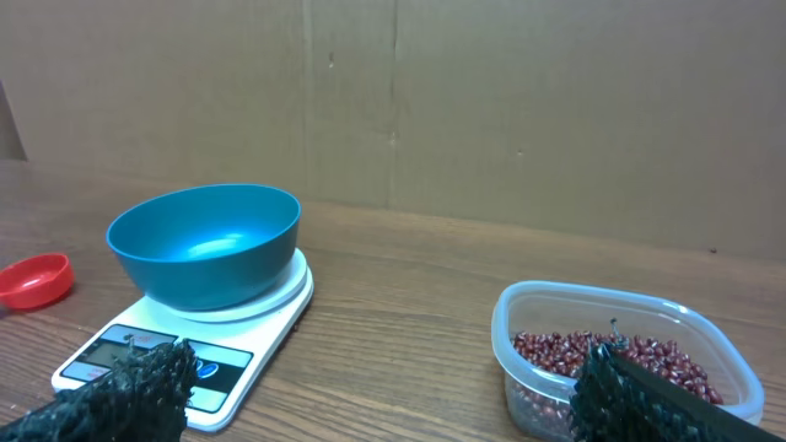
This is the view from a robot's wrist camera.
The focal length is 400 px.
Question: Suppose two copies of the bowl at 200,243 slid sideways at the same speed in opposite directions. Which way, right or left, is the one that exits the photo first going?
Answer: Left.

Question: To spot the bowl at 200,243 near the end of an edge-to-edge sweep of the photo, should the sweep begin at the right or left edge?
Answer: Right.

